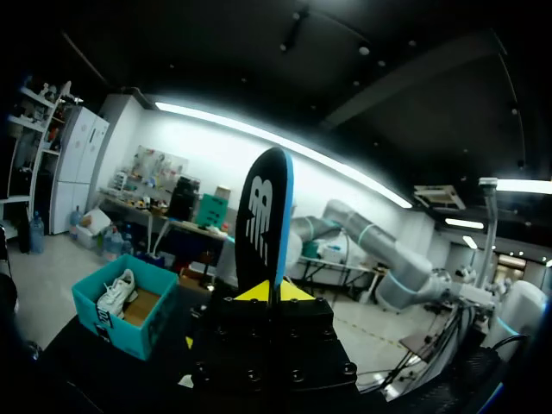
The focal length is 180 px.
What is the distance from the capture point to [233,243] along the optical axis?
304 mm

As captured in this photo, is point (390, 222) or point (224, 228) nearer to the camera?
point (224, 228)

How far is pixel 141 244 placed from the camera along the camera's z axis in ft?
7.37

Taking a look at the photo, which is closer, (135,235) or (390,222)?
(135,235)

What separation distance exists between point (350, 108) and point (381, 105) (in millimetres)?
586

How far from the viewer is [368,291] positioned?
3.28 metres

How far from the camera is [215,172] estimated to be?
3.02 m

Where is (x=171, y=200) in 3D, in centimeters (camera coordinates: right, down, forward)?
(-155.3, -16.4, 236.3)

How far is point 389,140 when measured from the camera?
2.83m

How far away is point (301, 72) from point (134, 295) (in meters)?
2.90

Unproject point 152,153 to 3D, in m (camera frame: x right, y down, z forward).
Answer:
(-2.320, -1.092, 2.695)

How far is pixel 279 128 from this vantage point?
2923 millimetres

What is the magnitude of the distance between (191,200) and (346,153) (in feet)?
9.66

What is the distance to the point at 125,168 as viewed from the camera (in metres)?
2.50

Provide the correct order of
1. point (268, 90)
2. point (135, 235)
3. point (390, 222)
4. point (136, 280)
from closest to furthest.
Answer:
point (136, 280) < point (135, 235) < point (268, 90) < point (390, 222)

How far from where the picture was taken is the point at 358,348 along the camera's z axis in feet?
5.50

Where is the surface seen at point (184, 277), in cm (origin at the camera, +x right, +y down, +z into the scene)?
(-118.7, 84.3, 201.7)

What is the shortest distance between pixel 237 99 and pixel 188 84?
980 mm

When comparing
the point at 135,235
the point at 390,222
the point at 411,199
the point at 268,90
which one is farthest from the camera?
the point at 390,222

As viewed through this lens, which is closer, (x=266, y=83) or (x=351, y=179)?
(x=266, y=83)

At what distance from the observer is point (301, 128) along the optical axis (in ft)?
9.94

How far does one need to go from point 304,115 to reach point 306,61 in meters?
1.27

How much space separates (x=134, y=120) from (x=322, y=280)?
518.4 cm
